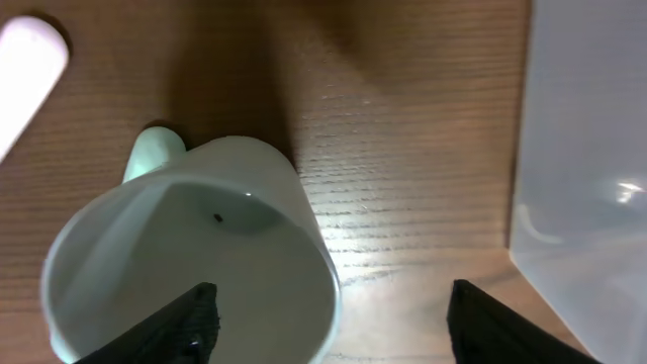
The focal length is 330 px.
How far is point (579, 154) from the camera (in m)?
0.175
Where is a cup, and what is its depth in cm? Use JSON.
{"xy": [193, 254], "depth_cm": 14.4}
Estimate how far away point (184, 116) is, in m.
0.148
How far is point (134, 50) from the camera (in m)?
0.136
